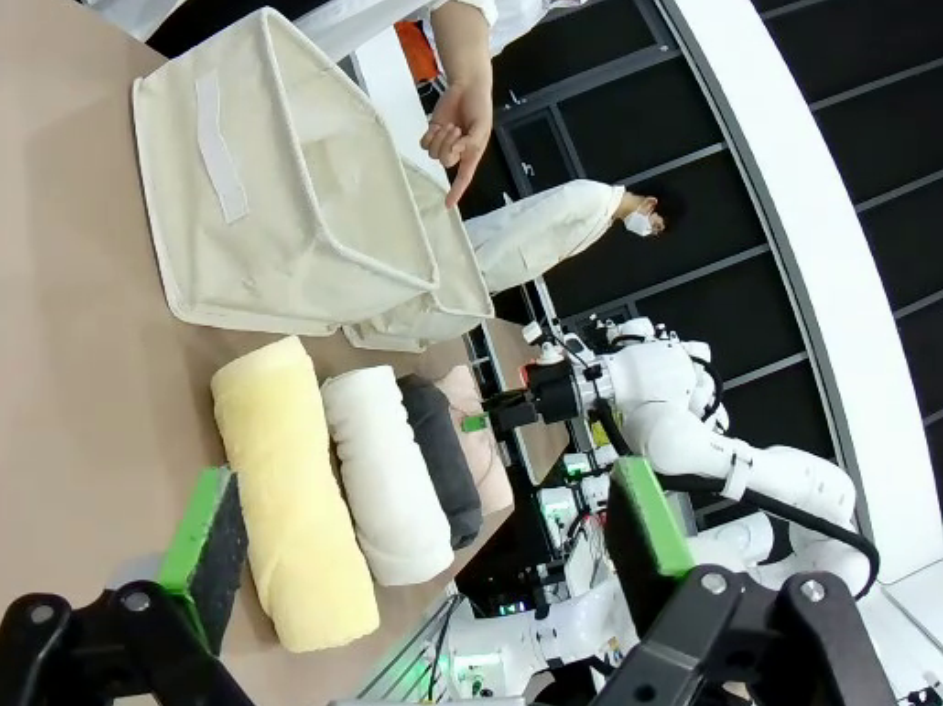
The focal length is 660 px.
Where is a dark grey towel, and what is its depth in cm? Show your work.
Location: (427, 408)
Opposite edges: (416, 376), (472, 543)
Apparent size = √((472 − 416)² + (543 − 376)²) = 176 px
Actual size ≈ 20.8 cm
Distance = focal length × actual size / apparent size = 660 × 20.8 / 176 = 78.0 cm
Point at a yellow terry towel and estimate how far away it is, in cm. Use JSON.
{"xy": [310, 567], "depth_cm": 41.8}
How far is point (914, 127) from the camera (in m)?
3.587
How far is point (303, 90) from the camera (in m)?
0.628
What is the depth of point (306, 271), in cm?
47.2
